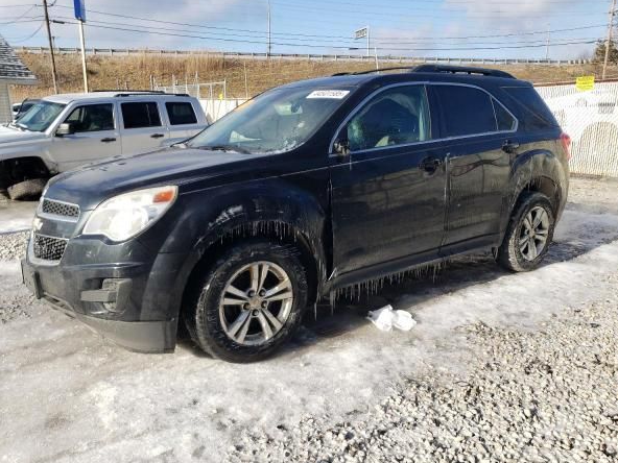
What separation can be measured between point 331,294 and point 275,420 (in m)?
1.28

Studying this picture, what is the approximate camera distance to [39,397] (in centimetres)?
304

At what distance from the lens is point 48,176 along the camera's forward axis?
926 centimetres

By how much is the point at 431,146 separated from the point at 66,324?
122 inches

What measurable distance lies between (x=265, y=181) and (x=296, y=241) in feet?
1.44

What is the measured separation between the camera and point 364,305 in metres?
4.46

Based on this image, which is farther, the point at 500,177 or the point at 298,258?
the point at 500,177

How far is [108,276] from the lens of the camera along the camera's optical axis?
300 cm

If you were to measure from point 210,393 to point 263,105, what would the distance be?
248cm

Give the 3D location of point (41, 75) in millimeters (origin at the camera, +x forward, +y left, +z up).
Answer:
(58144, 28834, 16803)

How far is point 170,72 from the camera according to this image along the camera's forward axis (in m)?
55.4

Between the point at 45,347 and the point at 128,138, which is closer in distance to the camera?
the point at 45,347

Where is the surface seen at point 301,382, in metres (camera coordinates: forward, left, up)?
(3.21, 0.05, -0.89)

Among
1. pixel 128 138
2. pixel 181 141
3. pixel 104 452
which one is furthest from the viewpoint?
pixel 128 138

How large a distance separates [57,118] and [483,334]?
26.9 ft

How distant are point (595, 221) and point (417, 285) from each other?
425 centimetres

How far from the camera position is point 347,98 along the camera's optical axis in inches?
154

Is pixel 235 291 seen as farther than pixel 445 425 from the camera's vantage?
Yes

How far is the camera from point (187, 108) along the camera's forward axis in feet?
34.9

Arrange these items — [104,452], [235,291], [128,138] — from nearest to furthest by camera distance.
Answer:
[104,452] → [235,291] → [128,138]

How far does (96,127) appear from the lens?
9684 mm

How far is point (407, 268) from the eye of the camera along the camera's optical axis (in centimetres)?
421

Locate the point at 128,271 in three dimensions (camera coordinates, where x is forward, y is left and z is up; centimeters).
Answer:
(298, 99, -22)
